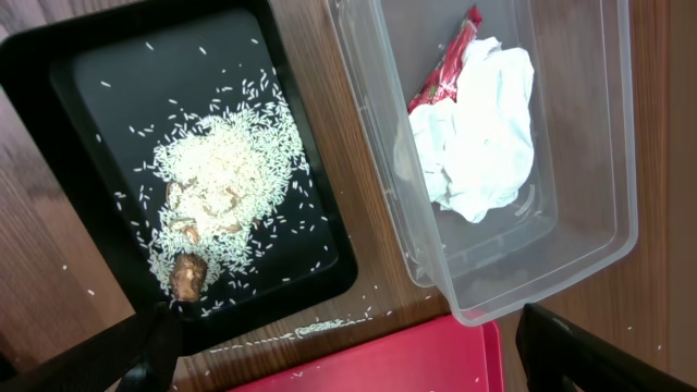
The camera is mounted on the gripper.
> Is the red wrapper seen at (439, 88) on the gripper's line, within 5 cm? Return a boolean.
false
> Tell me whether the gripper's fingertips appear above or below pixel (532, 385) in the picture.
above
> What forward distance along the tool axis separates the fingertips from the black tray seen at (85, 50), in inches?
approximately 8.5 in
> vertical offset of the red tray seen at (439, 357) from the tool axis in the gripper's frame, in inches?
11.3 in down
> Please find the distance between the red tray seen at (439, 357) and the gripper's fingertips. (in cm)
approximately 37.9 cm
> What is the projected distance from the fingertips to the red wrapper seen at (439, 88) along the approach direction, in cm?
approximately 25.4 cm
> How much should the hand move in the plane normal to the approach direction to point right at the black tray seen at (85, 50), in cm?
20.0 cm left and 5.5 cm up
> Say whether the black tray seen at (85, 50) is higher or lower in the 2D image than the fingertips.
higher
